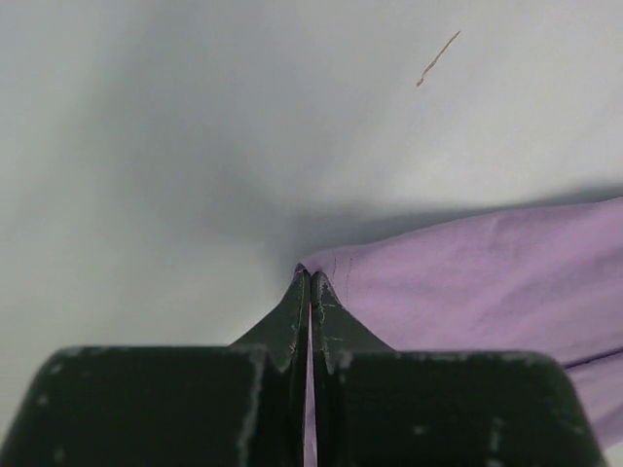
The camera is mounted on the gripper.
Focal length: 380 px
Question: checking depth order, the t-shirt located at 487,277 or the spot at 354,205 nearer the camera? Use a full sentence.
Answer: Comparing how far the t-shirt located at 487,277 and the spot at 354,205 are from the camera, the nearer is the spot at 354,205.

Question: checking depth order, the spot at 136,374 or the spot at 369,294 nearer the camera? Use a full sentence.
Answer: Comparing how far the spot at 136,374 and the spot at 369,294 are from the camera, the nearer is the spot at 136,374.

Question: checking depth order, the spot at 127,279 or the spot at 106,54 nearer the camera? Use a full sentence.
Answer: Comparing how far the spot at 127,279 and the spot at 106,54 are from the camera, the nearer is the spot at 106,54.

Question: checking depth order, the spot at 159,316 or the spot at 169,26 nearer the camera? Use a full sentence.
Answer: Comparing how far the spot at 159,316 and the spot at 169,26 are from the camera, the nearer is the spot at 169,26.

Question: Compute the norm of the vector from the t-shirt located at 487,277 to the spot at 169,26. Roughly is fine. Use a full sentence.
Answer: As the crow flies, the t-shirt located at 487,277 to the spot at 169,26 is 18 cm.

